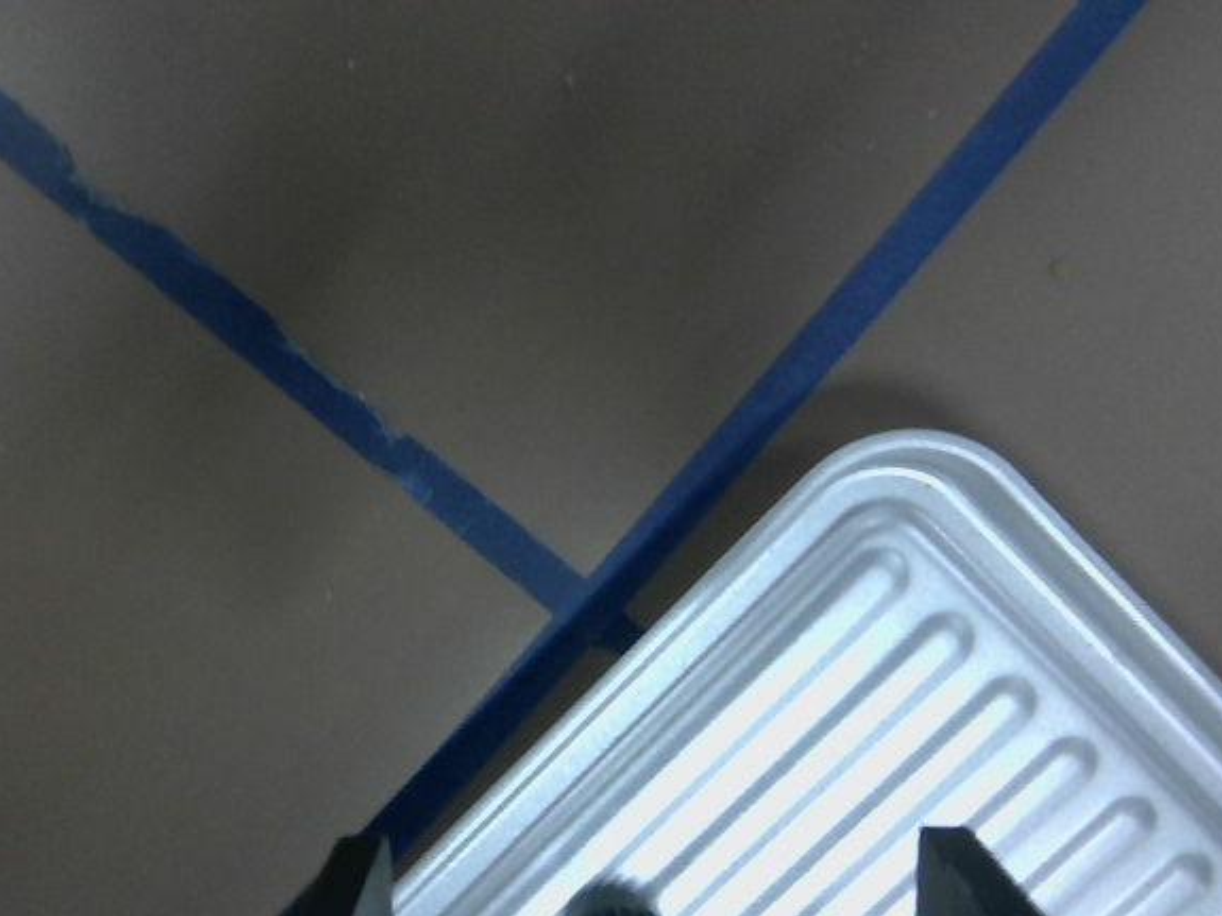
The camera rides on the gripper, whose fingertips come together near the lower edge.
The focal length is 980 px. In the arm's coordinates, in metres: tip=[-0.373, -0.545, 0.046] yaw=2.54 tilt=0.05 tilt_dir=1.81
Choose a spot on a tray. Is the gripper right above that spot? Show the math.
Tray: pixel (910, 638)
Spot straight below the gripper: (626, 762)
Gap right in the image ~ 0.059 m
Gap up in the image ~ 0.026 m
Image right, in the arm's axes = (cos(yaw), sin(yaw)) = (cos(2.54), sin(2.54)) = (-0.824, 0.566)
Image up, in the arm's axes = (-sin(yaw), cos(yaw)) = (-0.566, -0.824)
Move = gap right * image right + gap up * image up = 0.059 * (-0.824, 0.566) + 0.026 * (-0.566, -0.824) = (-0.063, 0.012) m
Target = tip + move = (-0.373, -0.545) + (-0.063, 0.012) = (-0.436, -0.533) m
Length of the move = sqrt((-0.063)**2 + 0.012**2) = 0.064 m
Lined up (within 0.02 m)? 0.064 >= 0.02, so no
